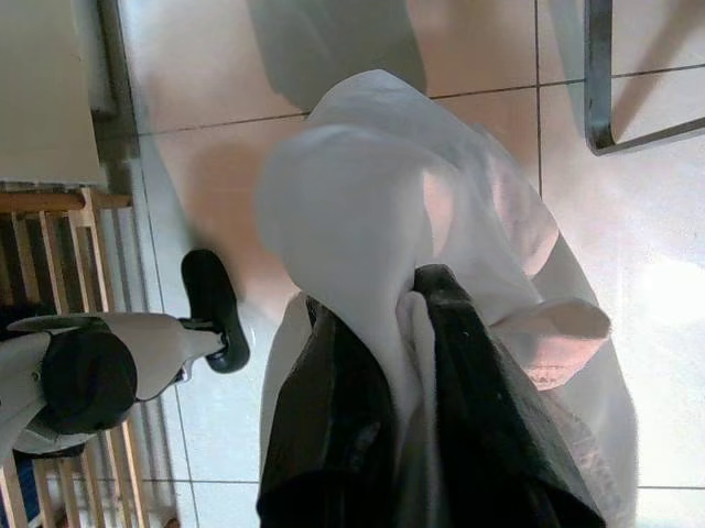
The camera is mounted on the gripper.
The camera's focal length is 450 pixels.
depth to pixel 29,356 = 31.3 cm
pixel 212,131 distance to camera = 64.2 cm
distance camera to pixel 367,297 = 7.0 cm
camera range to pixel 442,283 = 7.7 cm
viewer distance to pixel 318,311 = 7.1 cm
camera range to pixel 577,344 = 9.2 cm
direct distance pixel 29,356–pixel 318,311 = 33.4 cm
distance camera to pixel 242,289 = 66.4 cm
